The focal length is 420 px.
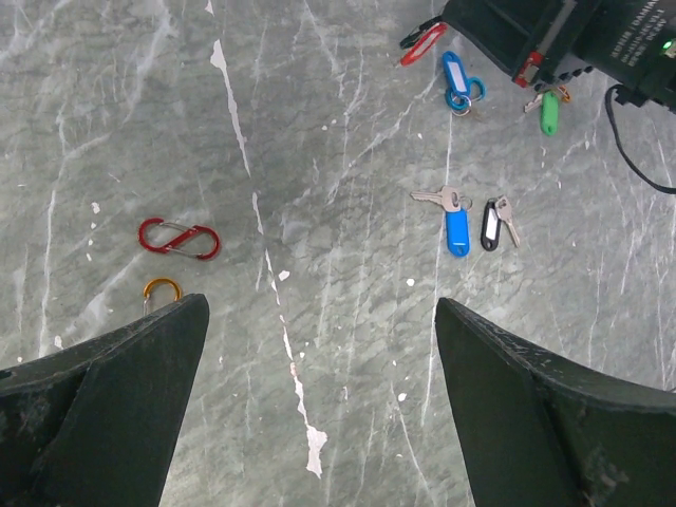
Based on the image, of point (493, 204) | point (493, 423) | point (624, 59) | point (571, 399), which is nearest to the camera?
point (571, 399)

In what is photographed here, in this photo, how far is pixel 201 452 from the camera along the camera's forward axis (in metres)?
0.270

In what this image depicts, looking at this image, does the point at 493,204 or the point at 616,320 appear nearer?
the point at 493,204

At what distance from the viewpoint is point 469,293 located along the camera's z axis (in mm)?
380

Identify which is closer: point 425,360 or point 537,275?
point 425,360

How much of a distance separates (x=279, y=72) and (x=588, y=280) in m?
0.392

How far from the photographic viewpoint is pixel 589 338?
17.72 inches

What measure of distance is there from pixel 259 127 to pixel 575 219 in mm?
359

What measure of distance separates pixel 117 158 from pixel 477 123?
12.50 inches

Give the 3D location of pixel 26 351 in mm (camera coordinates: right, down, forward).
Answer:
(-177, 54, 234)

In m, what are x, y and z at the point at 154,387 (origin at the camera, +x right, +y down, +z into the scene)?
(-0.049, 0.035, 0.110)

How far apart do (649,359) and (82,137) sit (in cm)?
62.1

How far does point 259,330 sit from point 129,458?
19.7cm

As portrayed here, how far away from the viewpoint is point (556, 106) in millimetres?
450

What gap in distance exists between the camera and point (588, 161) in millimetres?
474

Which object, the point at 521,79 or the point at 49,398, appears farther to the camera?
the point at 521,79

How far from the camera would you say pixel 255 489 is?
11.15 inches

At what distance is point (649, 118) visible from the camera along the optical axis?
1.765ft

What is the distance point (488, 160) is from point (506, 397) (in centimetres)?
35.3

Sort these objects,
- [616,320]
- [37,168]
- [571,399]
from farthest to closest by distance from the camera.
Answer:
[616,320] > [37,168] > [571,399]

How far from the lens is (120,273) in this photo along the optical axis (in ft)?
0.846

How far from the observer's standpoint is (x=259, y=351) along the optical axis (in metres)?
0.292

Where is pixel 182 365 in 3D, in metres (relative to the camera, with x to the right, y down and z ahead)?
(-0.049, 0.035, 0.130)
